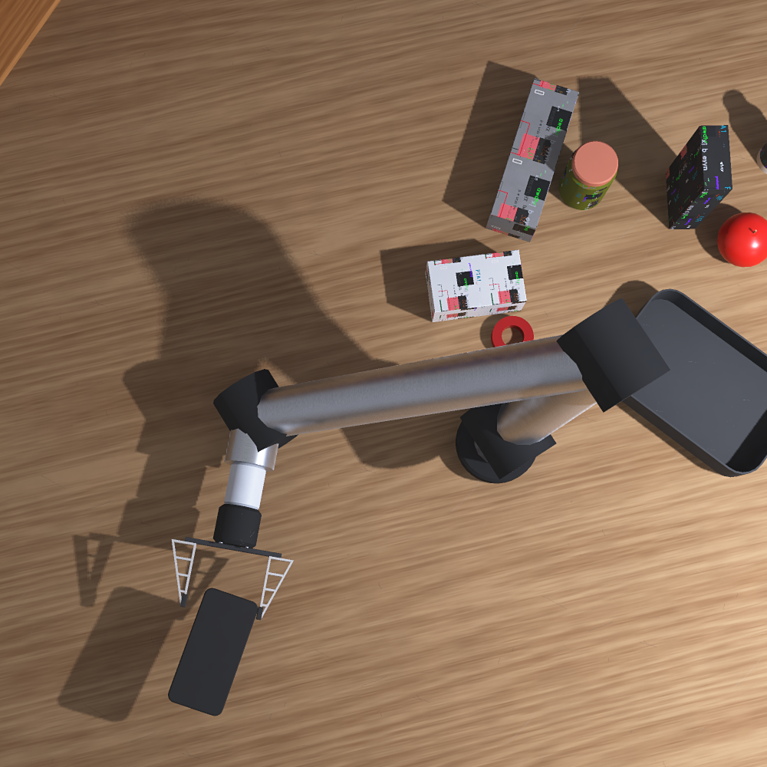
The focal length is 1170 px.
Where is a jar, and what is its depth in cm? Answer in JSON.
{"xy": [588, 175], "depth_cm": 160.4}
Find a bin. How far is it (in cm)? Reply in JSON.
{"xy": [705, 385], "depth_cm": 167.5}
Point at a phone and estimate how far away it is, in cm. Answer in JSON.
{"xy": [212, 652], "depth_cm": 151.1}
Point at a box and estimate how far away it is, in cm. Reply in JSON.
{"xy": [532, 160], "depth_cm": 165.4}
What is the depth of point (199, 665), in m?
1.505
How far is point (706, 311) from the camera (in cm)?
163.7
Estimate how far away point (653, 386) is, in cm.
167.5
